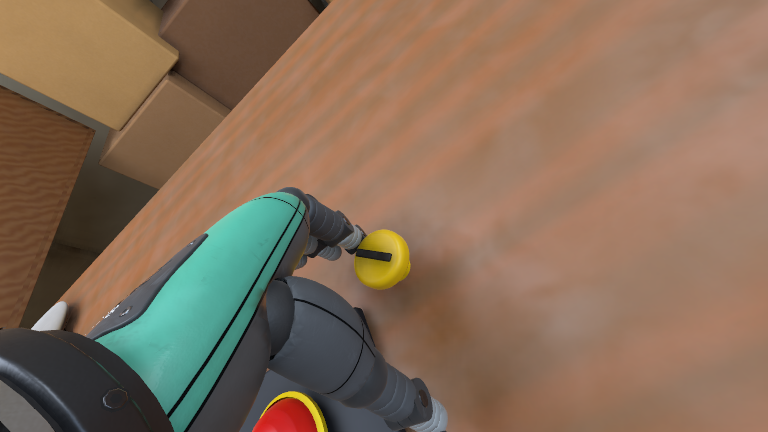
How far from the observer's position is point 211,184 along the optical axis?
1.546 ft

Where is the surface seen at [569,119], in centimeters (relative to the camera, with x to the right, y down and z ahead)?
(11.6, -6.1, 20.1)

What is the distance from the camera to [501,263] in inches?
7.48

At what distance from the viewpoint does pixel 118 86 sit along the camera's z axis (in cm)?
144.7

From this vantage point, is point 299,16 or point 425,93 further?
point 299,16

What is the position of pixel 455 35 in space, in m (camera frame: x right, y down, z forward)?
(0.065, -0.165, 0.293)

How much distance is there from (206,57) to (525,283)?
6.093 ft

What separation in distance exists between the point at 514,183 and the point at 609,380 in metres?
0.114

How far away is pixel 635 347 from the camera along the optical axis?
0.468ft

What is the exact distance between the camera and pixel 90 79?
4.571ft

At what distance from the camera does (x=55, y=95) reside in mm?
1388

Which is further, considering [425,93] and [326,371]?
[425,93]

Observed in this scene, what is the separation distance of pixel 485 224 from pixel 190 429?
0.180 m

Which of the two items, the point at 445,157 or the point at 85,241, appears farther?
the point at 85,241

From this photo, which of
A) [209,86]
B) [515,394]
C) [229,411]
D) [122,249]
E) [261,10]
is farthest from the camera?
[209,86]

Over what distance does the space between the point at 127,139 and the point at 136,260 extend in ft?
4.683

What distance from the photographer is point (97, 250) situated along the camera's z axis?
2833mm

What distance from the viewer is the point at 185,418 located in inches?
2.43

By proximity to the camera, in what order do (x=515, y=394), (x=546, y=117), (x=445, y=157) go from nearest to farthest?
(x=515, y=394)
(x=546, y=117)
(x=445, y=157)

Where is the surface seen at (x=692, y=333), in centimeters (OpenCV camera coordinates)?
(12.9, 4.9, 13.4)

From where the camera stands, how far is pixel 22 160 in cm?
121.6

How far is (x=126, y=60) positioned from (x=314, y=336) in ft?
6.047

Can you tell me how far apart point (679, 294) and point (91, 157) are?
3118 mm
